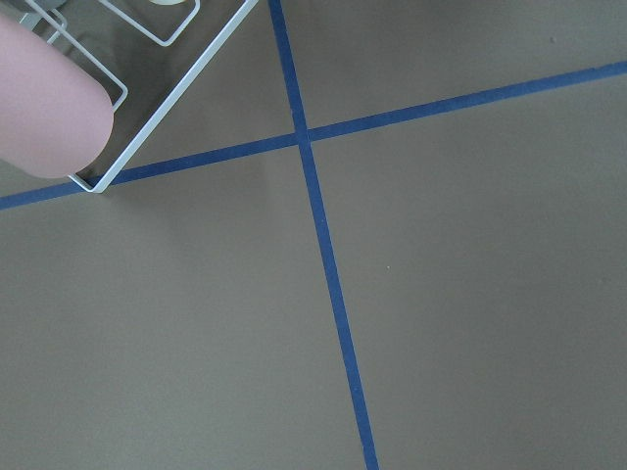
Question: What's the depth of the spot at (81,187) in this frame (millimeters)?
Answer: approx. 371 millimeters

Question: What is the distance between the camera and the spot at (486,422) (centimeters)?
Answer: approx. 36.6 centimeters

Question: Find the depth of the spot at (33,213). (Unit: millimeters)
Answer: approx. 374 millimeters

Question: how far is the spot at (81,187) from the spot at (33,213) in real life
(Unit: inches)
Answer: approx. 1.8 inches

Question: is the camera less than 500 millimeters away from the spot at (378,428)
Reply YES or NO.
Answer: YES

